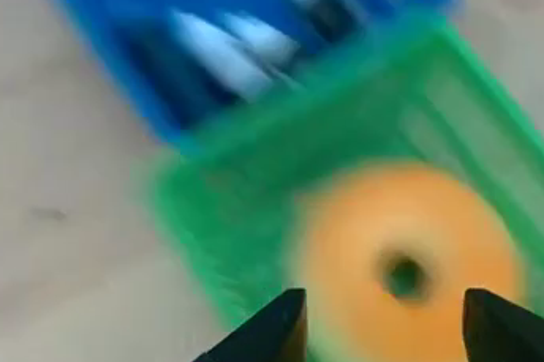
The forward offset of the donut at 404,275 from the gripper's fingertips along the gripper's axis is 2.2 inches.
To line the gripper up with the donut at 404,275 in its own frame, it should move 0.5 inches right and 0.8 inches down.
